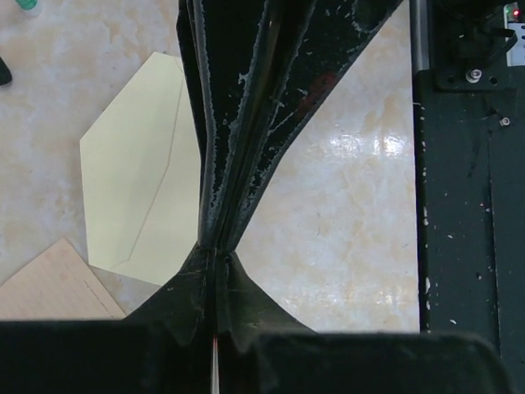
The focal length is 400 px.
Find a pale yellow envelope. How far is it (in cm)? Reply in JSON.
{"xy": [140, 151], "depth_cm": 39.0}
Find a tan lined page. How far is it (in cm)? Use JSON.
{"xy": [55, 291], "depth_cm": 37.1}
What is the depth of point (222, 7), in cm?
7.9
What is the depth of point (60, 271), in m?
0.374
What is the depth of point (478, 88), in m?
0.384
